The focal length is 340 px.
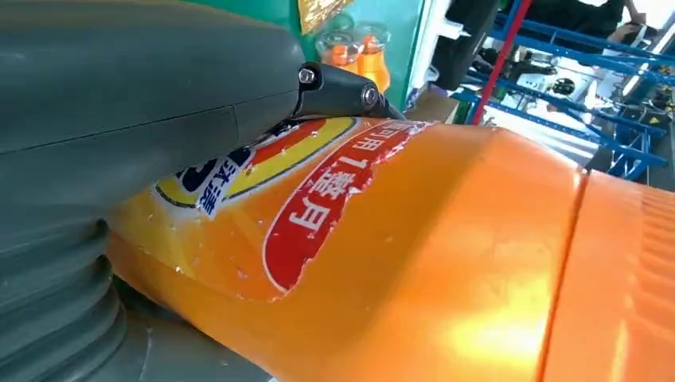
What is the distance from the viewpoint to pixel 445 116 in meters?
1.05

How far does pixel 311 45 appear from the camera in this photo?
1.482ft

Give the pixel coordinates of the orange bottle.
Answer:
(477, 263)
